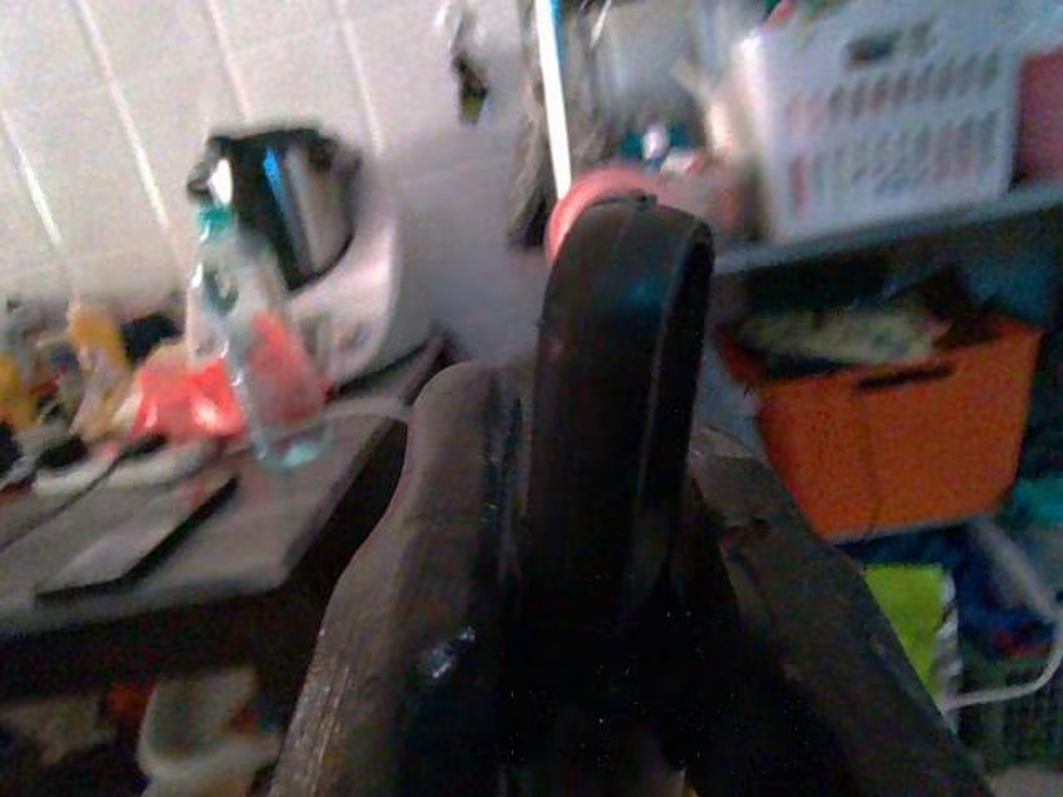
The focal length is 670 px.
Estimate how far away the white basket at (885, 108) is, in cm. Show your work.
True size ~ 22.5 cm
Edges: (755, 134), (1017, 82)
Size in pixels = sqrt((1017 - 755)**2 + (134 - 82)**2) = 267 px
Depth = focal length * true size / size in pixels = 670 * 22.5 / 267 = 56.5 cm
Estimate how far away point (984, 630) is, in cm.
78.7
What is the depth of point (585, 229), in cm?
6.6
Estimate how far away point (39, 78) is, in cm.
91.4
